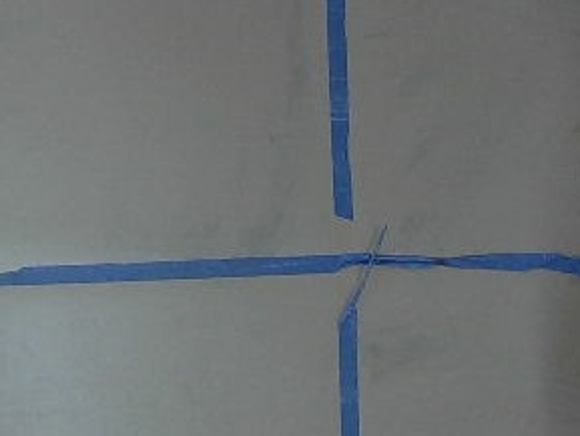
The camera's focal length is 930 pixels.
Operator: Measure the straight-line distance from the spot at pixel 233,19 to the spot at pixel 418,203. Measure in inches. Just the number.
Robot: 5
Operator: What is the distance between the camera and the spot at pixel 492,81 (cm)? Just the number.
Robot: 50
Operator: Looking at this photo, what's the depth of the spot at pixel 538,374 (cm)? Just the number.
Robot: 51
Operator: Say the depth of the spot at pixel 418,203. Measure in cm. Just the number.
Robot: 50
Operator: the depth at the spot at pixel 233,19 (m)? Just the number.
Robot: 0.49
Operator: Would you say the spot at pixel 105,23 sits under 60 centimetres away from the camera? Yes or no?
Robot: Yes
